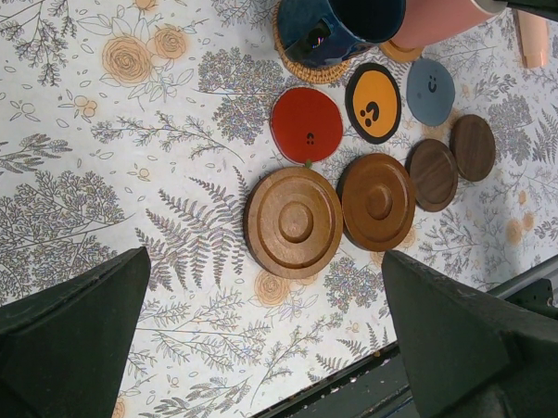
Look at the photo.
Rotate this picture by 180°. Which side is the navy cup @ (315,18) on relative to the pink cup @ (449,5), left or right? right
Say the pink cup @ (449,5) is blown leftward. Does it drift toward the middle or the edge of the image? the middle
